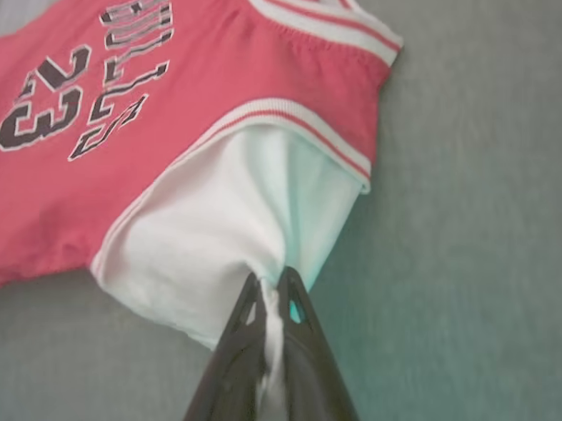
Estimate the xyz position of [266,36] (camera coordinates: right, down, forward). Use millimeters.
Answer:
(-8, -94, 201)

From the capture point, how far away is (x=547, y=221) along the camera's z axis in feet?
0.48

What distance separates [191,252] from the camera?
0.392ft

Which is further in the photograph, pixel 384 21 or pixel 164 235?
pixel 384 21

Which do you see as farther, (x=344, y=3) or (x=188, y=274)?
(x=344, y=3)

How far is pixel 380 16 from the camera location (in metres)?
0.21

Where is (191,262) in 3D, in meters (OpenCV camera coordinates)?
(-0.031, 0.018, 0.119)

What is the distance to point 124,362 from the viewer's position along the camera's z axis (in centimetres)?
18.6

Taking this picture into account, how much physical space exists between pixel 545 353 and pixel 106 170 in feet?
0.74

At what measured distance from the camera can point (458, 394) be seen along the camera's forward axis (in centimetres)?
13.4

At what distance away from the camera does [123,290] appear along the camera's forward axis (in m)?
0.14

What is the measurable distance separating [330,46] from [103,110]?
0.503 feet

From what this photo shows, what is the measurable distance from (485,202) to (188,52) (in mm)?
193

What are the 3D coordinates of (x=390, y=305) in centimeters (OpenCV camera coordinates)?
(4.8, 4.2, 15.3)

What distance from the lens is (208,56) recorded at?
22.2cm

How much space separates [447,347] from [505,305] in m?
0.03

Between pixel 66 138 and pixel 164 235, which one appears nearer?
pixel 164 235

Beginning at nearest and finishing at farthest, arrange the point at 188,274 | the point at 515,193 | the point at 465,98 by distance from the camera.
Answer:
the point at 188,274, the point at 515,193, the point at 465,98

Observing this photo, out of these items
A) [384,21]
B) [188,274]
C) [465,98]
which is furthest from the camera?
[384,21]

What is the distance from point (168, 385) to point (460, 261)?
155 mm

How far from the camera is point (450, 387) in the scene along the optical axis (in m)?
0.14

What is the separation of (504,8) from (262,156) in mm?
155

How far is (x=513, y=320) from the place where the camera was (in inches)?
5.40
